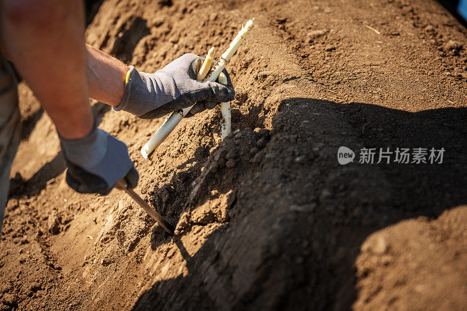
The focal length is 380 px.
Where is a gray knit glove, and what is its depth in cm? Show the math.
Pixel: (172, 90)
Opposite edges: (123, 97), (230, 84)
Apparent span = sqrt((230 - 123)^2 + (97 - 84)^2) = 108 px
Real span ≈ 16.5 cm
Depth = focal length * real span / apparent span = 380 * 16.5 / 108 = 58.1 cm
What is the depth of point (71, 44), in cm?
38.6
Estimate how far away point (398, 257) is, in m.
0.40
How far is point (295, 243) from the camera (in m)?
0.42
